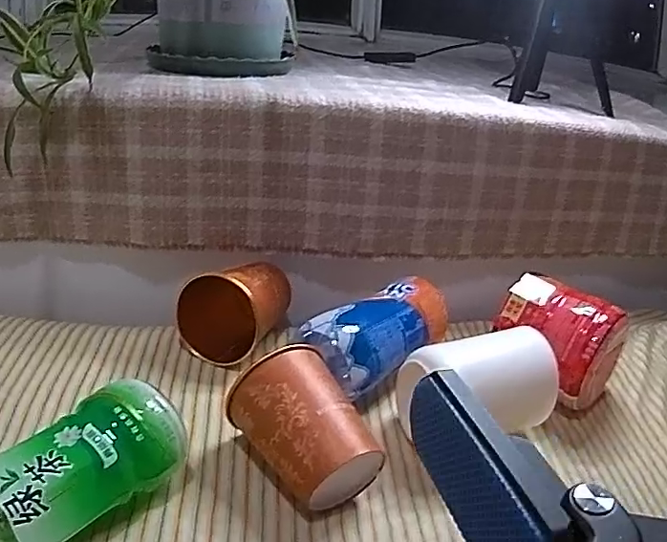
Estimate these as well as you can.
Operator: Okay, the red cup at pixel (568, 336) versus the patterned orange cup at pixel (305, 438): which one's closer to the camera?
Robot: The patterned orange cup
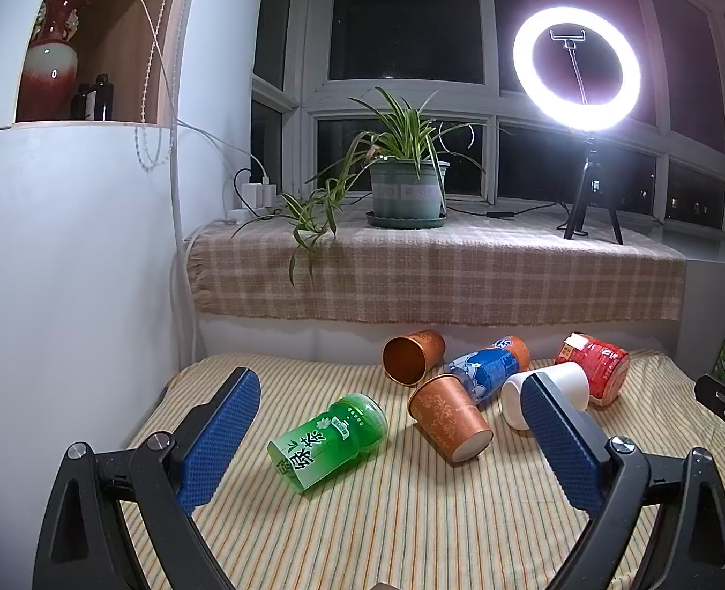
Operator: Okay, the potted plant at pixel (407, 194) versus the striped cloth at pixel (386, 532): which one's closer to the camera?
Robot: The striped cloth
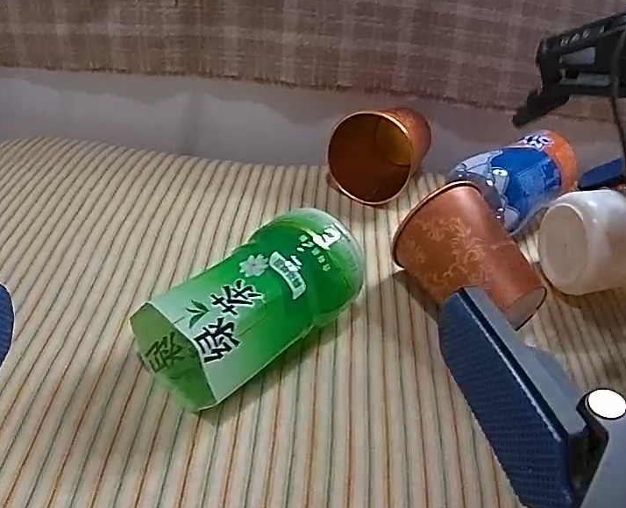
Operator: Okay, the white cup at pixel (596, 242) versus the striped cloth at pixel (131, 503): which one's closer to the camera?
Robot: The striped cloth
